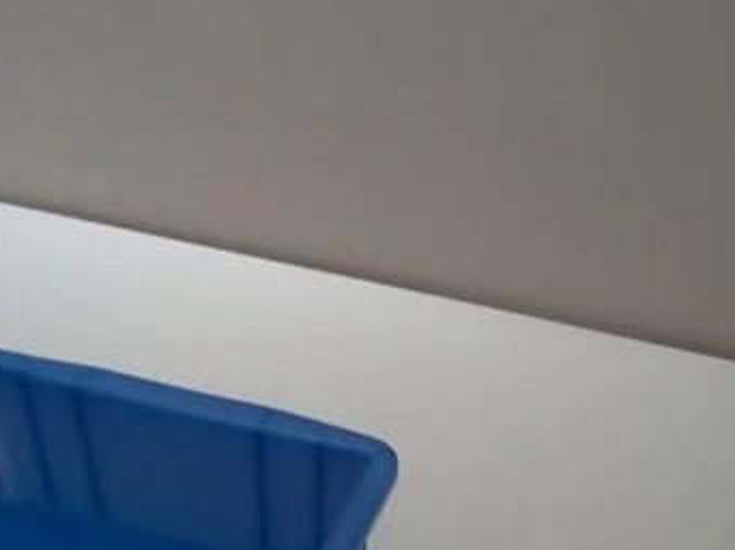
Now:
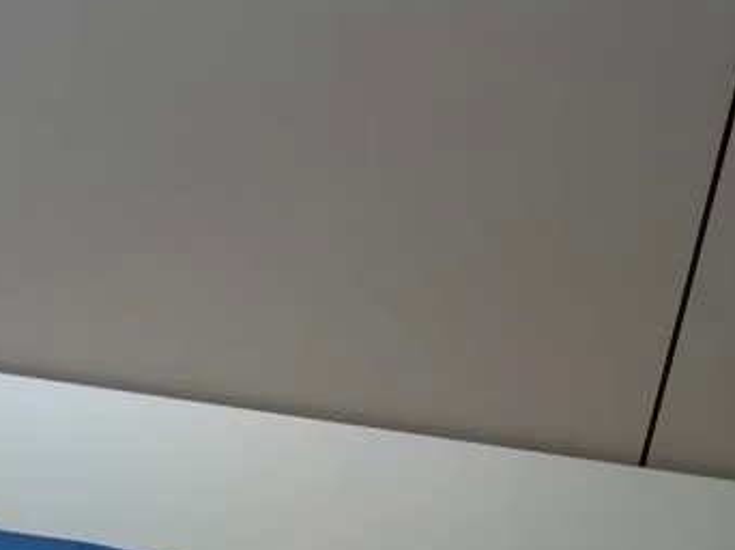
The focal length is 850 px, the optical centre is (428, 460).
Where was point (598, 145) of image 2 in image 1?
out of view
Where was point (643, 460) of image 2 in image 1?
out of view
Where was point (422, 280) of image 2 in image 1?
[609, 158]
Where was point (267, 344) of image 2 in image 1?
[433, 220]
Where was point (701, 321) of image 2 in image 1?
out of view
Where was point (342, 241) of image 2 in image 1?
[527, 110]
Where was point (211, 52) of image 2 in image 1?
out of view
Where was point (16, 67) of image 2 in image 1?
out of view
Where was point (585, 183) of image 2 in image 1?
out of view
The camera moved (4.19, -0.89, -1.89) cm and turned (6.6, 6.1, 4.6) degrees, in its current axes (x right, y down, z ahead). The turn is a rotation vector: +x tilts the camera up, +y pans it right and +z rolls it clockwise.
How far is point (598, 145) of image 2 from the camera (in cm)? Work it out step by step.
Match in image 1: out of view, so can't triangulate
Depth by eye ~ 46.3 cm
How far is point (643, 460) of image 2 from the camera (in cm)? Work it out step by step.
Match in image 1: out of view, so can't triangulate
Depth by eye ~ 56.0 cm
